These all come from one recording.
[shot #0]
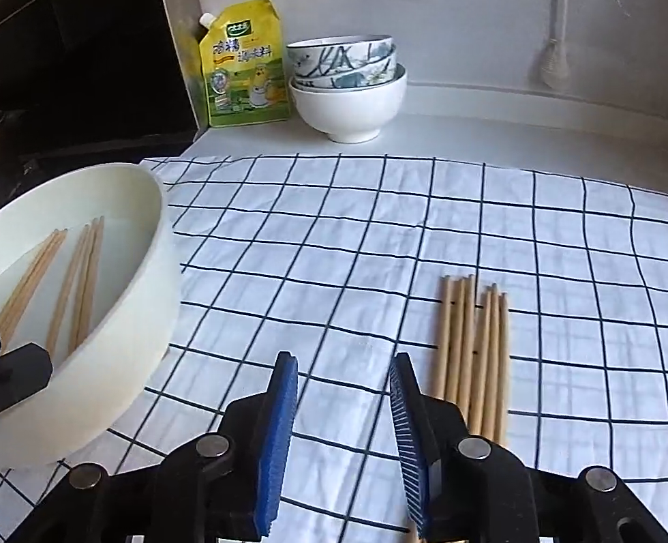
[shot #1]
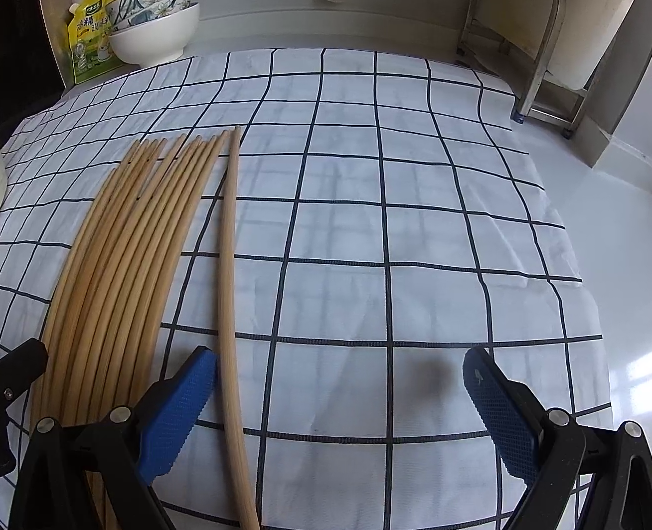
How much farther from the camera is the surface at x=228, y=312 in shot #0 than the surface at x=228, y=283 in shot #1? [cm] 17 centimetres
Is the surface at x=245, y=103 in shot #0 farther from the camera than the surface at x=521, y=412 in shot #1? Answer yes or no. yes
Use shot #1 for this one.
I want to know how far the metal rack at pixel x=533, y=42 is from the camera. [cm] 18 centimetres
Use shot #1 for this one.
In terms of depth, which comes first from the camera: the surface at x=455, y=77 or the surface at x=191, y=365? the surface at x=191, y=365
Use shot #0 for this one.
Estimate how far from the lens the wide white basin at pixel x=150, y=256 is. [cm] 23 centimetres
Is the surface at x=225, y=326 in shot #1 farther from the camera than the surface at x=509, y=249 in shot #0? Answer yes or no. no
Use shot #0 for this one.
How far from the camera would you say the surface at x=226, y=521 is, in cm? 6 centimetres
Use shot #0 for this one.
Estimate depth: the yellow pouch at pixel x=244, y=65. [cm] 52 centimetres
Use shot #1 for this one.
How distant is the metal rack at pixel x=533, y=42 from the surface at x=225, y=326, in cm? 35 centimetres
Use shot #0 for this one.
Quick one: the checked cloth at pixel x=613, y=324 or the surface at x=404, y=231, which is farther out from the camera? the surface at x=404, y=231
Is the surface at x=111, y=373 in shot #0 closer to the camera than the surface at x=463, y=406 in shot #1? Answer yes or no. no
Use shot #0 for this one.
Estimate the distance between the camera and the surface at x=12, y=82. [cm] 56 centimetres
